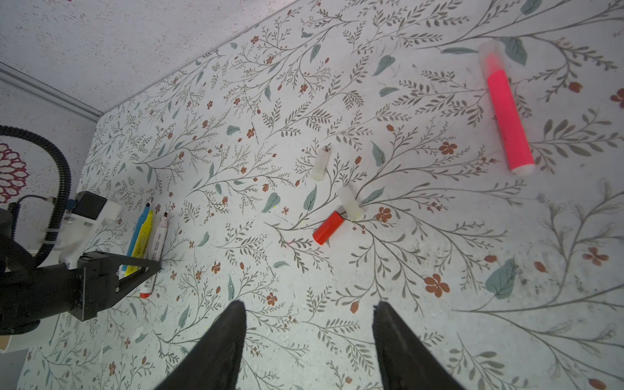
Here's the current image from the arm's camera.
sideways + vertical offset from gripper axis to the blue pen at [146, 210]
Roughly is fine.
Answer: The in-plane displacement from the gripper axis to the blue pen at [146, 210] amounts to 12 inches left and 5 inches down.
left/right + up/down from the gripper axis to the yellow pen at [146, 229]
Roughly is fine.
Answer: It's 12 inches left and 6 inches down in the gripper's frame.
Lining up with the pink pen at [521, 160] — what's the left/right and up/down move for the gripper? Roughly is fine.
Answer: 7 inches right, 1 inch up.
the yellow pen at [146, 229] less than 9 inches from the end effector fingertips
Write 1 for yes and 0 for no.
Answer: 0
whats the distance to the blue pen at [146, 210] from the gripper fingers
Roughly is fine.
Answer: 18 inches.
